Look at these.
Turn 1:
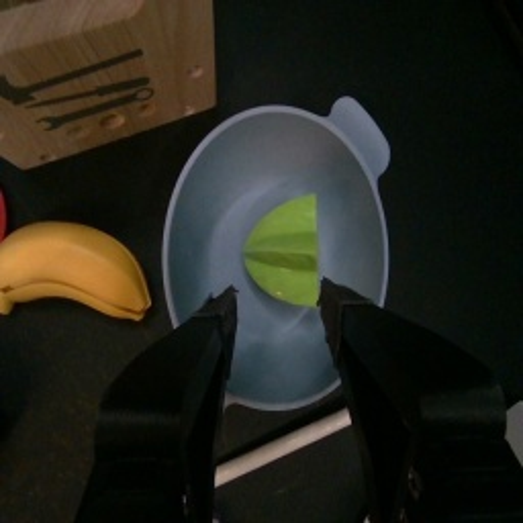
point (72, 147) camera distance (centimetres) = 20
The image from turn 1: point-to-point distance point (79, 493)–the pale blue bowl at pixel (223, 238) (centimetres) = 15
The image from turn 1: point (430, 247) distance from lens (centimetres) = 24
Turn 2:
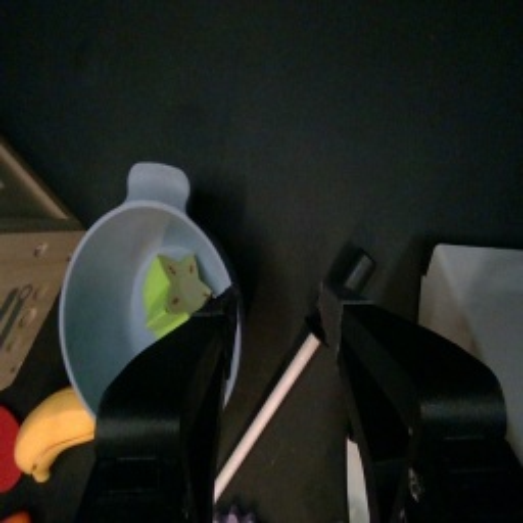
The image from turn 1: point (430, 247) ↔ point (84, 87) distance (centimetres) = 23
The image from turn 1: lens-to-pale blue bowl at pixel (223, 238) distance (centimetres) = 21
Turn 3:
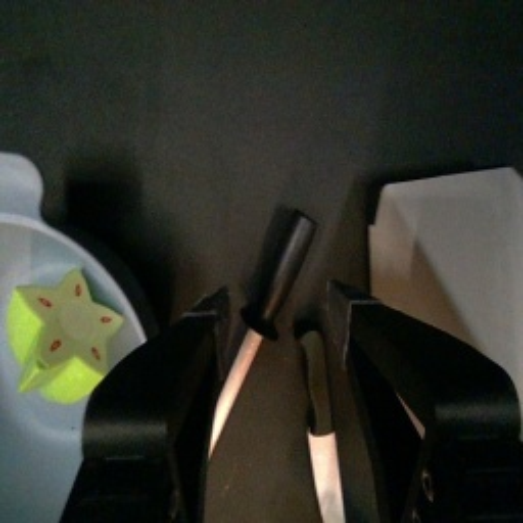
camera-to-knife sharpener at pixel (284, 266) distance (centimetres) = 18
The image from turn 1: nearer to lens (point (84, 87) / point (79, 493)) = point (84, 87)
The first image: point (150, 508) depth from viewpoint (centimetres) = 6
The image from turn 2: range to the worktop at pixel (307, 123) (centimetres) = 23
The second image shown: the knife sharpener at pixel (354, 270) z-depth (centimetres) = 22
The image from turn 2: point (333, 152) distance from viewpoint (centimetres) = 22
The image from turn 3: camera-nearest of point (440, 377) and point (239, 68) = point (440, 377)
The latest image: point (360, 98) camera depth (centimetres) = 18
